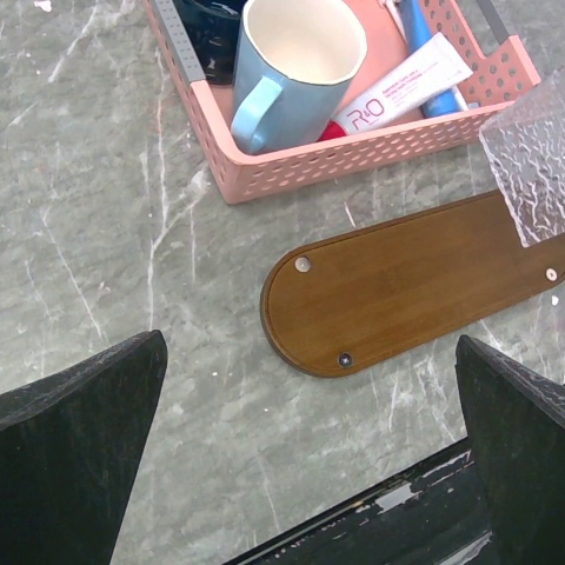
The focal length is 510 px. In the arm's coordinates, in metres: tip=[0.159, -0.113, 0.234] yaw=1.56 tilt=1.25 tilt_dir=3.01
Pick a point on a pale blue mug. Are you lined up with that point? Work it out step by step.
Pale blue mug: pixel (300, 46)
Going straight down, the gripper lands at: (204, 413)
Error right in the picture ≈ 0.028 m
Error up in the picture ≈ 0.231 m
Picture right, in the arm's axes = (cos(yaw), sin(yaw)) = (cos(1.56), sin(1.56)) = (0.011, 1.000)
Picture up, in the arm's axes = (-sin(yaw), cos(yaw)) = (-1.000, 0.011)
Move = error right × picture right + error up × picture up = 0.028 × (0.011, 1.000) + 0.231 × (-1.000, 0.011) = (-0.231, 0.031) m
New position = tip + move = (0.159, -0.113) + (-0.231, 0.031) = (-0.072, -0.082) m
Distance to move = √((-0.231)² + 0.031²) = 0.233 m
Lined up (within 0.02 m)? 0.233 ≥ 0.02, so no
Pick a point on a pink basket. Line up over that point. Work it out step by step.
Pink basket: pixel (252, 175)
Going straight down, the gripper lands at: (204, 413)
Error right in the picture ≈ 0.010 m
Error up in the picture ≈ 0.154 m
Picture right, in the arm's axes = (cos(yaw), sin(yaw)) = (cos(1.56), sin(1.56)) = (0.011, 1.000)
Picture up, in the arm's axes = (-sin(yaw), cos(yaw)) = (-1.000, 0.011)
Move = error right × picture right + error up × picture up = 0.010 × (0.011, 1.000) + 0.154 × (-1.000, 0.011) = (-0.154, 0.012) m
New position = tip + move = (0.159, -0.113) + (-0.154, 0.012) = (0.005, -0.101) m
Distance to move = √((-0.154)² + 0.012²) = 0.154 m
Already lined up (within 0.02 m)? 0.154 ≥ 0.02, so no
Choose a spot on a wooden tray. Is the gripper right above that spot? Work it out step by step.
Wooden tray: pixel (387, 285)
Going straight down, the gripper lands at: (204, 413)
Error right in the picture ≈ 0.127 m
Error up in the picture ≈ 0.099 m
Picture right, in the arm's axes = (cos(yaw), sin(yaw)) = (cos(1.56), sin(1.56)) = (0.011, 1.000)
Picture up, in the arm's axes = (-sin(yaw), cos(yaw)) = (-1.000, 0.011)
Move = error right × picture right + error up × picture up = 0.127 × (0.011, 1.000) + 0.099 × (-1.000, 0.011) = (-0.098, 0.128) m
New position = tip + move = (0.159, -0.113) + (-0.098, 0.128) = (0.061, 0.015) m
Distance to move = √((-0.098)² + 0.128²) = 0.161 m
Lined up (within 0.02 m)? 0.161 ≥ 0.02, so no
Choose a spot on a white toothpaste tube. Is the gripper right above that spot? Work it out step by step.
White toothpaste tube: pixel (432, 70)
Going straight down, the gripper lands at: (204, 413)
Error right in the picture ≈ 0.163 m
Error up in the picture ≈ 0.298 m
Picture right, in the arm's axes = (cos(yaw), sin(yaw)) = (cos(1.56), sin(1.56)) = (0.011, 1.000)
Picture up, in the arm's axes = (-sin(yaw), cos(yaw)) = (-1.000, 0.011)
Move = error right × picture right + error up × picture up = 0.163 × (0.011, 1.000) + 0.298 × (-1.000, 0.011) = (-0.296, 0.166) m
New position = tip + move = (0.159, -0.113) + (-0.296, 0.166) = (-0.137, 0.053) m
Distance to move = √((-0.296)² + 0.166²) = 0.339 m
Lined up (within 0.02 m)? 0.339 ≥ 0.02, so no
